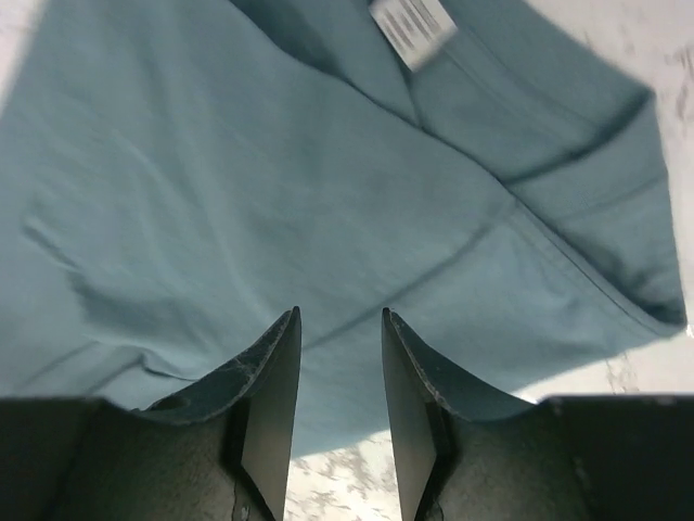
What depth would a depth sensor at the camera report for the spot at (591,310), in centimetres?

17.4 centimetres

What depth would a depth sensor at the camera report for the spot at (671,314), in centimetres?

17.1 centimetres

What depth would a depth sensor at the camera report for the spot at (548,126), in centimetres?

15.6 centimetres

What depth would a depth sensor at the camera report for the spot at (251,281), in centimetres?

22.9 centimetres

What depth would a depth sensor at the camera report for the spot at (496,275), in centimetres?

18.8 centimetres

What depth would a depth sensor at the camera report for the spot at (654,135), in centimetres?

14.6 centimetres

